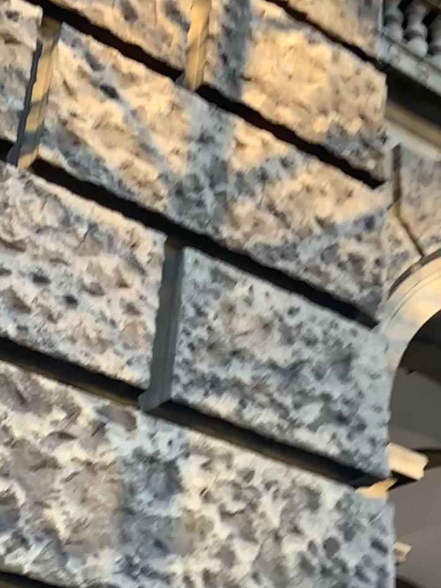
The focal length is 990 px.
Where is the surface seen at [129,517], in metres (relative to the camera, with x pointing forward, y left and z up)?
(2.17, 0.20, -0.50)

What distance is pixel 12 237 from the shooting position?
2278 millimetres

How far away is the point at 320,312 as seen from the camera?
9.20ft

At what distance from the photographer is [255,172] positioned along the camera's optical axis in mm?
2893

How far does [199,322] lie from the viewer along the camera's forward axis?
8.38 ft

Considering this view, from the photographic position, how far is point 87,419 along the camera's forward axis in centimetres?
221

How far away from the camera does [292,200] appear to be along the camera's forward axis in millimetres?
2942

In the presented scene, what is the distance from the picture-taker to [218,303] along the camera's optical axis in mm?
2612

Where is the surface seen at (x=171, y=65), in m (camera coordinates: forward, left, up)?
(2.87, 0.14, 0.65)

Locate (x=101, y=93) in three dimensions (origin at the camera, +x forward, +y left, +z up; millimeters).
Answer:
(2670, 319, 535)

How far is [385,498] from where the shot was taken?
271 cm

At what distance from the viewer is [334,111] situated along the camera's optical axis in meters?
3.23
